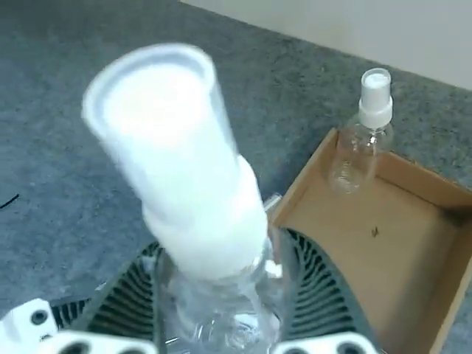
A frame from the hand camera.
Operator: Edge to edge, how wide is the white pump cap at column 376, row 103? I need it in cm. No need to be exact. Leave out the unit.
Robot: 2
Operator: Distance from the bottle at column 366, row 136 to the brown cardboard box at column 397, row 236? I need it in cm. No need to be exact. Leave out the unit.
Robot: 11
Operator: What's the depth to the bottle at column 366, row 136? I need it in cm. No need to be exact. Leave out the unit.
Robot: 26
